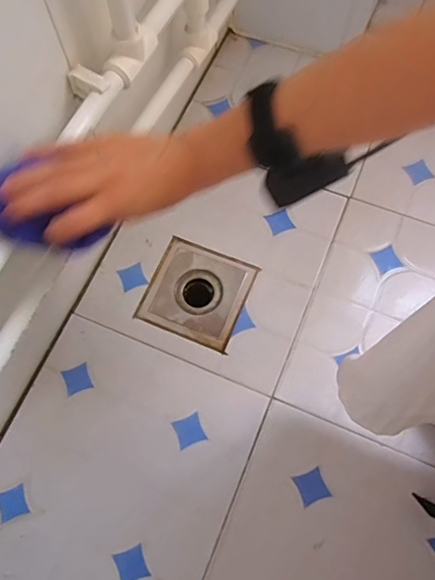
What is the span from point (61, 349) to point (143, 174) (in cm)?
30.6

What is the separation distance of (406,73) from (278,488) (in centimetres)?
42.7

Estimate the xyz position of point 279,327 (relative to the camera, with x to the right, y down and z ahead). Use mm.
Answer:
(78, 47, 589)

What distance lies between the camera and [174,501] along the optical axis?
524 millimetres

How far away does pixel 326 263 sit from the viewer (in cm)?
62.3

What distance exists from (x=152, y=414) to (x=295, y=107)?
1.250 ft

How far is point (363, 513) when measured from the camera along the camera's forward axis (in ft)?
1.685

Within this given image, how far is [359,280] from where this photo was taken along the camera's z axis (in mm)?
613

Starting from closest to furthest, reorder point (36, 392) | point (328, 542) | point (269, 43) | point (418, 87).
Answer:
point (418, 87), point (328, 542), point (36, 392), point (269, 43)

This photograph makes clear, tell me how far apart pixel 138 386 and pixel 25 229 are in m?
0.278

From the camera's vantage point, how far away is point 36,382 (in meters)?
0.562

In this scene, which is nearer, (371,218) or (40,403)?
(40,403)

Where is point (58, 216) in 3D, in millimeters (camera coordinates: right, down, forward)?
(-121, -56, 352)

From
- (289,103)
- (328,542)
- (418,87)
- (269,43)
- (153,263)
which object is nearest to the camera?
(418,87)

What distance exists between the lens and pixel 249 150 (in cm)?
34.6

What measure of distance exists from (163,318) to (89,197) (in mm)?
267

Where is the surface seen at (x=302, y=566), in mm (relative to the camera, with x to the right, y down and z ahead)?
(89, 292, 496)

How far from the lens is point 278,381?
1.859 ft

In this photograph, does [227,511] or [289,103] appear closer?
[289,103]

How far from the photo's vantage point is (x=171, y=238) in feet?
2.091

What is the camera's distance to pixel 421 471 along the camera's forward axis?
0.522 meters

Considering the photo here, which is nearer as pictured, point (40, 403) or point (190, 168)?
point (190, 168)

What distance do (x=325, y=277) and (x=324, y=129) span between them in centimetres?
30.9
